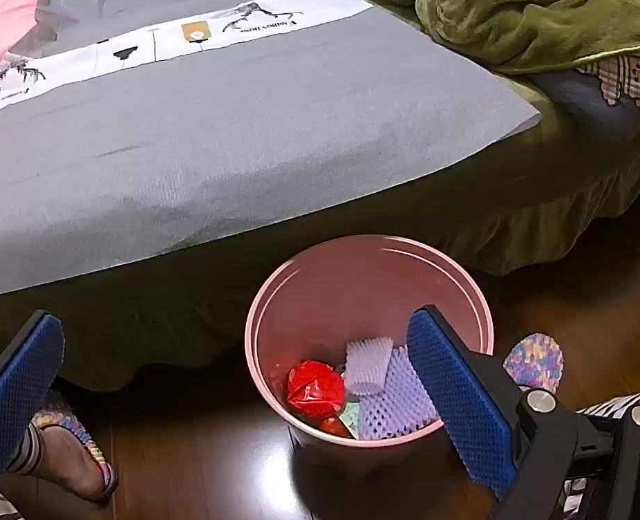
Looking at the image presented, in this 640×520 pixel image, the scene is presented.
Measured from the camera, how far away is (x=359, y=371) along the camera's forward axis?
55.2cm

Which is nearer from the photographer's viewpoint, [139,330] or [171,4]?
[139,330]

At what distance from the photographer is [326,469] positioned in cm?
56.2

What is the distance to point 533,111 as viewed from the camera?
0.439m

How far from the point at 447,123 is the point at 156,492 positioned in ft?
2.091

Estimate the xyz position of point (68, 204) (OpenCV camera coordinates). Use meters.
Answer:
(-0.279, -0.057, 0.413)

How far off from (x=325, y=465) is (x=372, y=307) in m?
0.240

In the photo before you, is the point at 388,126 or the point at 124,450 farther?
the point at 124,450

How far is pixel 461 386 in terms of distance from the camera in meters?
0.097

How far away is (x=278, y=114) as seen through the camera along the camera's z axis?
0.508 meters

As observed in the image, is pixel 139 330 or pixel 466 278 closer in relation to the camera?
pixel 466 278

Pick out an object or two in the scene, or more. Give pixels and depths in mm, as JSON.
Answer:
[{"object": "pink trash bin", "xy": [303, 284], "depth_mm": 500}, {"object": "red crumpled wrapper", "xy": [314, 384], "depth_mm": 530}]

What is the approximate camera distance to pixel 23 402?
7.7 cm

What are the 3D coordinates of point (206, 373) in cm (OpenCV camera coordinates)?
(-17.9, 19.2, 67.0)

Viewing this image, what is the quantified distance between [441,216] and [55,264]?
0.466m

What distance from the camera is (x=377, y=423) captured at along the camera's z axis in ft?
1.662

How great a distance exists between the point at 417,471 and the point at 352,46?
0.671 m

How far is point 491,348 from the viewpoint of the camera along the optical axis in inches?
15.41
